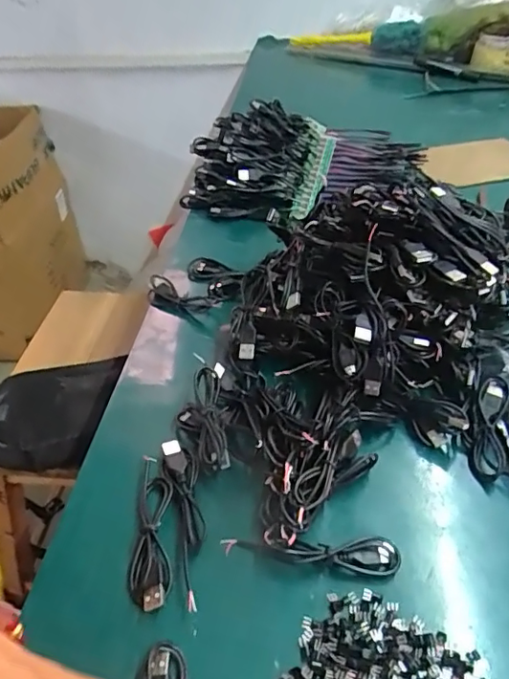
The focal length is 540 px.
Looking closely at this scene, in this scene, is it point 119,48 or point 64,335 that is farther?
point 119,48

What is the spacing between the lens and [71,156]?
154.8 cm

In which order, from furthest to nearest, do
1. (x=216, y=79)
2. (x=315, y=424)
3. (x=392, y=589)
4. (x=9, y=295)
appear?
(x=9, y=295) → (x=216, y=79) → (x=315, y=424) → (x=392, y=589)

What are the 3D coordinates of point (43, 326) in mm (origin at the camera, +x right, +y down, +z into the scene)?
(-366, -22, 941)

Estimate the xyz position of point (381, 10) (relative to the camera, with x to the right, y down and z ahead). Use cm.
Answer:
(25.7, -66.6, 109.7)

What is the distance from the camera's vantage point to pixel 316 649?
0.306m

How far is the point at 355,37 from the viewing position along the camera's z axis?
3.608 feet

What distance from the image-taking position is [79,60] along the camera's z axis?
1287 millimetres

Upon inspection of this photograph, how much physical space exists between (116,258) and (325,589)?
153.6 centimetres

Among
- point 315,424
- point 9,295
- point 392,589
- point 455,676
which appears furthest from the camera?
point 9,295

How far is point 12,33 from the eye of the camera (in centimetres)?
132.5

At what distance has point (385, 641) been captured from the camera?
1.006 ft

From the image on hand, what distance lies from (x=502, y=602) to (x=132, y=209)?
146.6 centimetres

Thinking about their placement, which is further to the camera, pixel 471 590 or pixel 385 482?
pixel 385 482

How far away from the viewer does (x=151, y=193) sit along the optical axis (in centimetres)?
152.4

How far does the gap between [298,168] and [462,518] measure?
491mm

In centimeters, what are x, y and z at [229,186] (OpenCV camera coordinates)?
(-3.2, -19.2, 67.8)

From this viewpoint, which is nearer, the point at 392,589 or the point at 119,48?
the point at 392,589

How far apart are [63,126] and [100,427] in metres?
1.242

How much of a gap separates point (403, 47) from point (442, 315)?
0.823 m

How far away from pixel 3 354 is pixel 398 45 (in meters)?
1.207

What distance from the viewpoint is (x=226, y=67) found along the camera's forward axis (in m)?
1.095

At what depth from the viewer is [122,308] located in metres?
0.890
